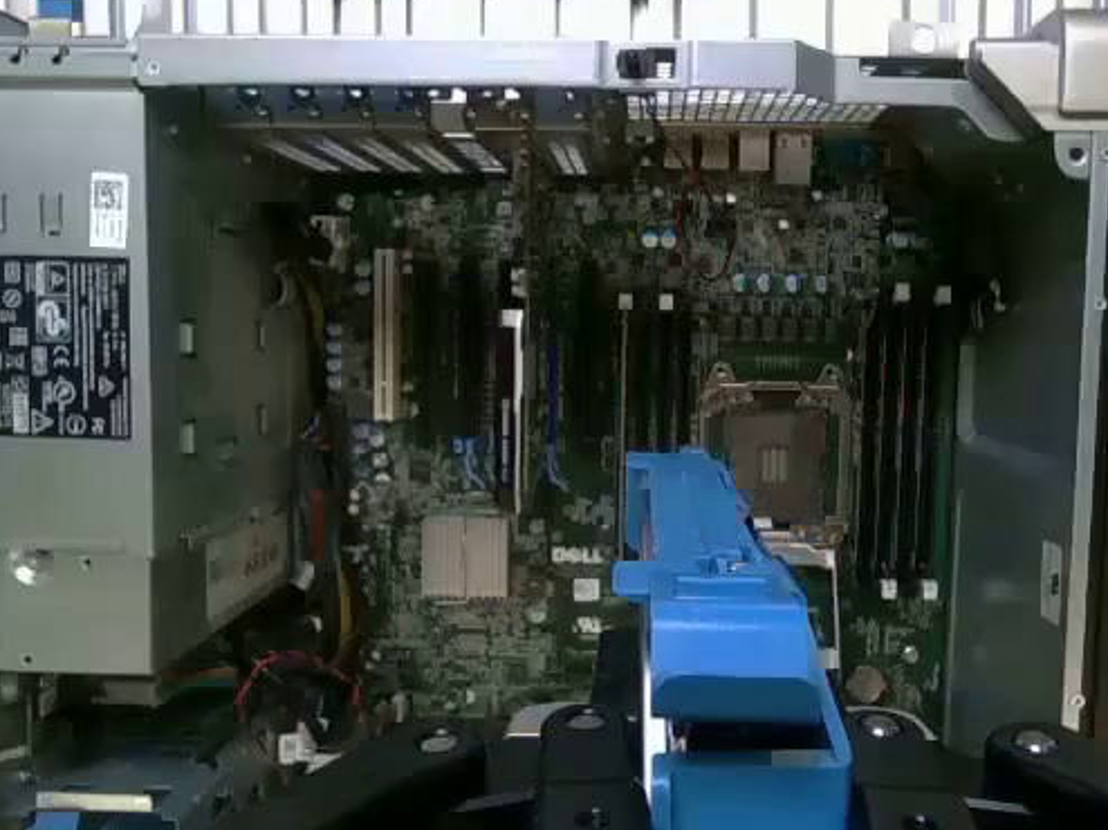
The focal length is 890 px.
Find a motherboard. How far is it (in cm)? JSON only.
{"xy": [530, 330], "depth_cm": 40.0}
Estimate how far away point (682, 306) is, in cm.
45.0
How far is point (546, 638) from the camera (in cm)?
46.8
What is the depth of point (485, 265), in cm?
45.4
